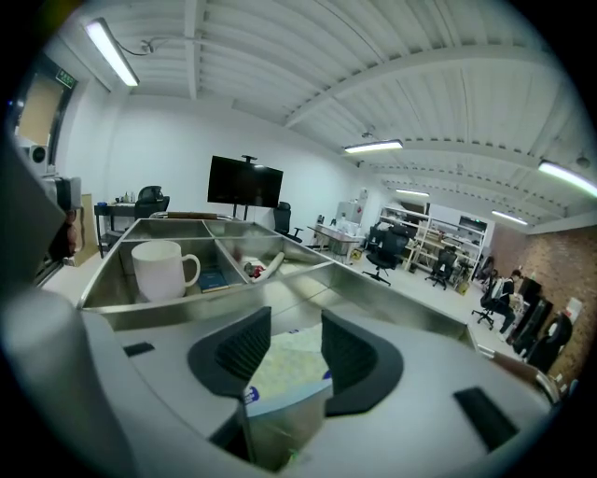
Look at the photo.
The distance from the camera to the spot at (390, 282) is 2.89 m.
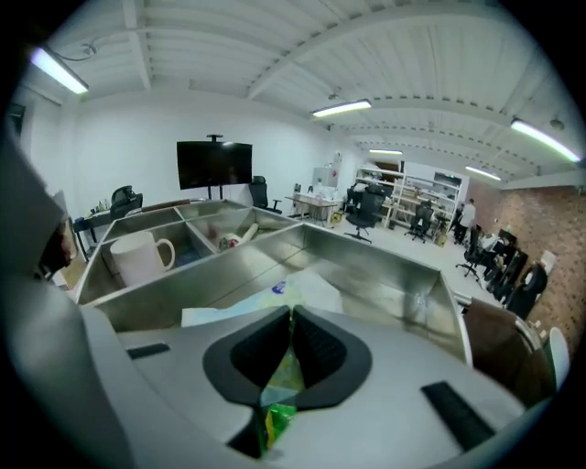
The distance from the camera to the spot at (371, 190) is 2.64 m.
